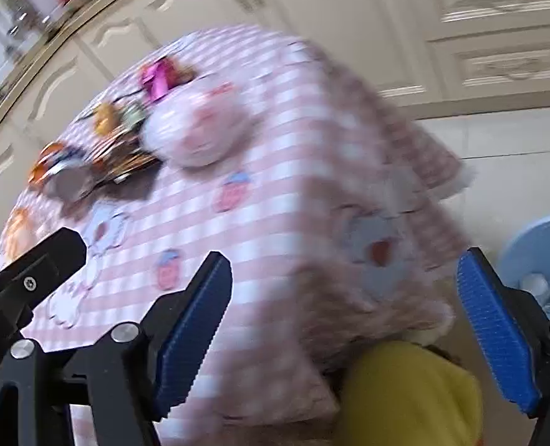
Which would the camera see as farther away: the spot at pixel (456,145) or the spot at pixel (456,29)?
the spot at pixel (456,145)
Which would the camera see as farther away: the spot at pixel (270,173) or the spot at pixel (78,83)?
the spot at pixel (78,83)
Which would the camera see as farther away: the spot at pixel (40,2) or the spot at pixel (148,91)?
the spot at pixel (40,2)
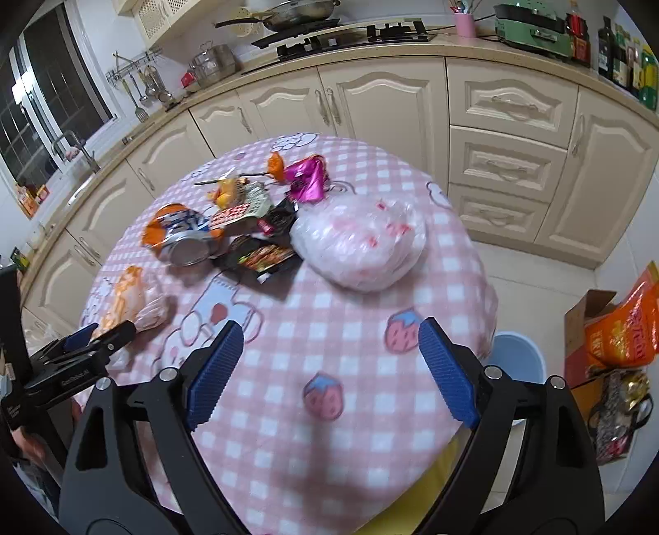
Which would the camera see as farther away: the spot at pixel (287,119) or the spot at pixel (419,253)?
the spot at pixel (287,119)
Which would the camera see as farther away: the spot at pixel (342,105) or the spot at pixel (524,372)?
the spot at pixel (342,105)
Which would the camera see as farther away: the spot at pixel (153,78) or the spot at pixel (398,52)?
the spot at pixel (153,78)
